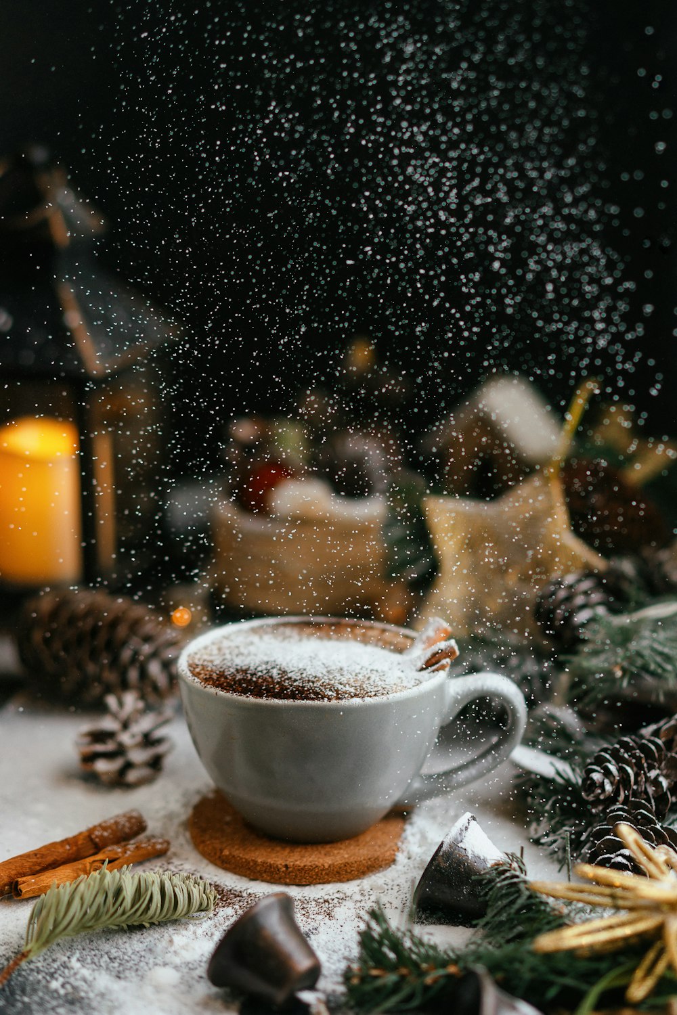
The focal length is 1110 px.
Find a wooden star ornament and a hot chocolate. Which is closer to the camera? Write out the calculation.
Wooden star ornament: at (504, 546), depth ≈ 54.7 cm
Hot chocolate: at (306, 663), depth ≈ 43.5 cm
Comparison: 43.5 < 54.7
Closer to the camera: hot chocolate
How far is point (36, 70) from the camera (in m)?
0.488
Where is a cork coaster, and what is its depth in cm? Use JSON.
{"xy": [288, 856], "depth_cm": 42.2}
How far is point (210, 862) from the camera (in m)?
0.430
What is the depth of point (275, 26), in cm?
50.4
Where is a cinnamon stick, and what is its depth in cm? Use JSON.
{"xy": [89, 865], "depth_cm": 42.0}
